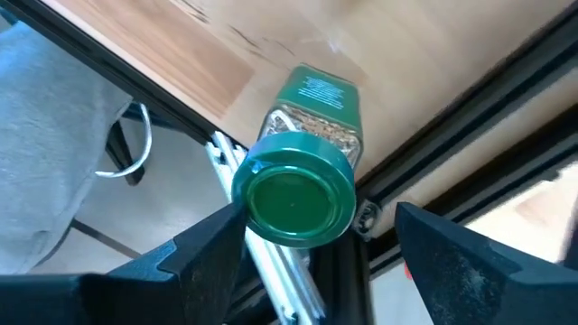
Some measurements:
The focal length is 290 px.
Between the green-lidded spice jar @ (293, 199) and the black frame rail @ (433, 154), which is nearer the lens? green-lidded spice jar
